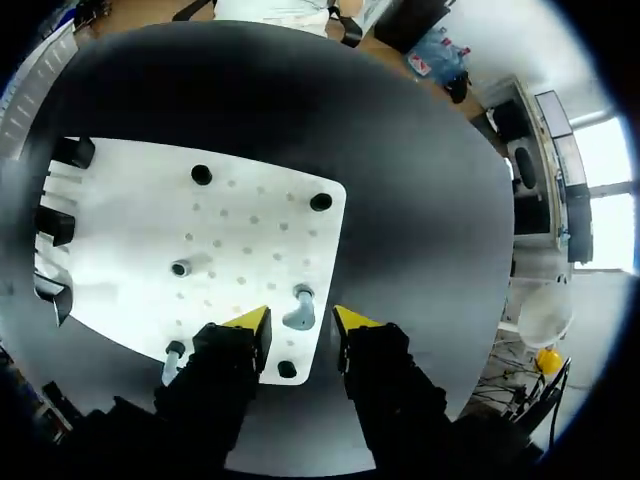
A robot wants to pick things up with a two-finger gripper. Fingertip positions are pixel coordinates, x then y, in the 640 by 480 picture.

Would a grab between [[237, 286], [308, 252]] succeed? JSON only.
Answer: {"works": false, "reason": "misses"}

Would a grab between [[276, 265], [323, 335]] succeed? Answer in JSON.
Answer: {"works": true}

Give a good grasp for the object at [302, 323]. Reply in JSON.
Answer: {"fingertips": [[262, 323], [326, 284]]}

